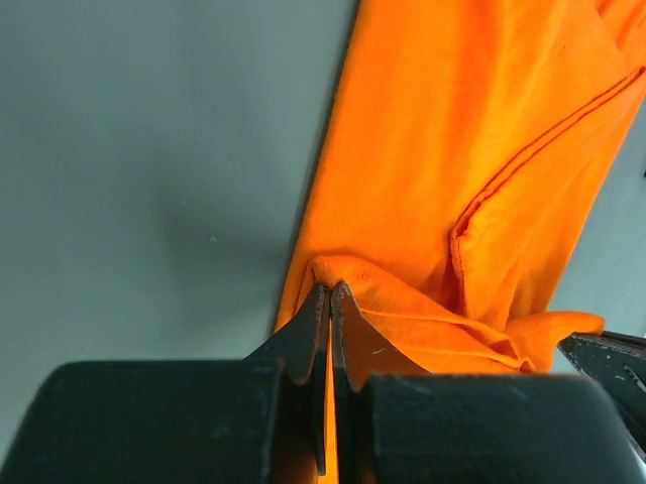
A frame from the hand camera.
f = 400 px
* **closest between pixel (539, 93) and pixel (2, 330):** pixel (2, 330)
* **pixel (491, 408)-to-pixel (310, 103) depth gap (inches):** 4
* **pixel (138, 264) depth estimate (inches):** 5
